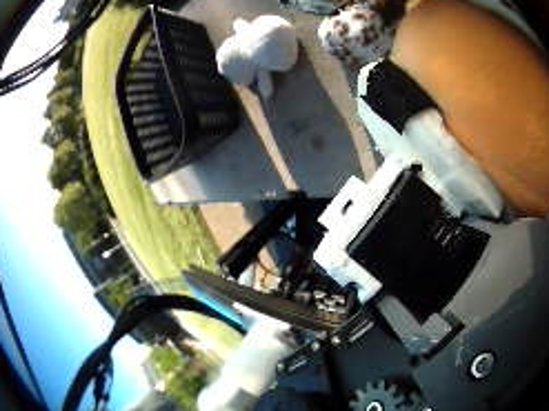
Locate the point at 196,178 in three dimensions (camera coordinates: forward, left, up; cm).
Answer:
(50.1, 24.6, 8.4)

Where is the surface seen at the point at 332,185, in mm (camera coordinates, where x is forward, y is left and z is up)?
(305, -108, 37)

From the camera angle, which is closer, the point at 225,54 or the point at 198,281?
the point at 225,54

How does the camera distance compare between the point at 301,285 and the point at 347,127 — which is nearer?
the point at 347,127

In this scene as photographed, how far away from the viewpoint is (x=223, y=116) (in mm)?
274

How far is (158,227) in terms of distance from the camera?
8.976ft

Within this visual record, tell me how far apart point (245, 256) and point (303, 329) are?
0.703 feet

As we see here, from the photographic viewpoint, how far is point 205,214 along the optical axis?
62.77 inches

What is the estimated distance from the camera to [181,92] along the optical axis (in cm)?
19.6

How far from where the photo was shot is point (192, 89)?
0.22m

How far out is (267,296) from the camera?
0.30 m

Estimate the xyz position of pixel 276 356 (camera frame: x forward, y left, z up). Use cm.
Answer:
(23.5, -0.3, -26.9)

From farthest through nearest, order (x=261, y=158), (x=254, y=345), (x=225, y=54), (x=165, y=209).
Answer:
(x=165, y=209) > (x=261, y=158) > (x=254, y=345) > (x=225, y=54)

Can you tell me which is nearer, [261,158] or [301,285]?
[261,158]

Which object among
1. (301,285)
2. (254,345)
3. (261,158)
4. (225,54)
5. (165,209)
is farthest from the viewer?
(165,209)

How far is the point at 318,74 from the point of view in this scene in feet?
0.71

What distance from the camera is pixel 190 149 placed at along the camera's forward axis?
25.8cm

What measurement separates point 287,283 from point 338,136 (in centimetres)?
40.1

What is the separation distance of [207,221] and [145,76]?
142.9cm

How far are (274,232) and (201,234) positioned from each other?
1.59 m

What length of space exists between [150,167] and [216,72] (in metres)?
0.30

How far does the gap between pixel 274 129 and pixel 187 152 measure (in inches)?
6.43

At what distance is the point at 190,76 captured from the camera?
21.4 cm
